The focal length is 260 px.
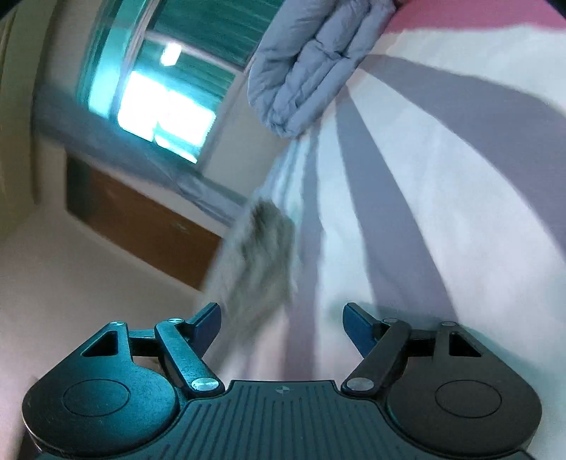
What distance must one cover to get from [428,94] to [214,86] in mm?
1741

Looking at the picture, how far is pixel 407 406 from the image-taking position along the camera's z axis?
0.149ft

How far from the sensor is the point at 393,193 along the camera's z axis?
0.552 feet

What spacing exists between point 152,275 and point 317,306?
109.27 inches

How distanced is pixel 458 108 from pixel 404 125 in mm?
65

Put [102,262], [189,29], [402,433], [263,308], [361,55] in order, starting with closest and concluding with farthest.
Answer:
[402,433]
[263,308]
[361,55]
[189,29]
[102,262]

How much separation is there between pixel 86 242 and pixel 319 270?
10.016ft

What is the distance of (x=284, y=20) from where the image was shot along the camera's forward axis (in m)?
0.501

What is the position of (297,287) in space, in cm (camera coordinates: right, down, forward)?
(1.4, 3.8, 24.7)

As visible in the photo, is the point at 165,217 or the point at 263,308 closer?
the point at 263,308

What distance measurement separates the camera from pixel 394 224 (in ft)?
0.500

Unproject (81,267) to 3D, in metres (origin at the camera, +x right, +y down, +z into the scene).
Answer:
(-2.099, 0.210, 2.162)

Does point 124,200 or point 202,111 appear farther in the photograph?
point 124,200

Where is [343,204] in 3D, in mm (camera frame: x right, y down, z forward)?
(55, -39, 235)

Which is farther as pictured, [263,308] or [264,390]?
[263,308]

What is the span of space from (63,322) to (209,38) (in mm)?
2644

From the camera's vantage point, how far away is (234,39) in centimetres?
128.0

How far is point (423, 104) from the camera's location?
0.567 ft

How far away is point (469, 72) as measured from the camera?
0.411ft

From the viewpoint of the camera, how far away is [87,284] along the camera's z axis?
2118 mm

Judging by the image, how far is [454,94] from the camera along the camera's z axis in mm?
138

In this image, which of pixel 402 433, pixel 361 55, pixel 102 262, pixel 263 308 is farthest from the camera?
pixel 102 262

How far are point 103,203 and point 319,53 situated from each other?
2422 millimetres
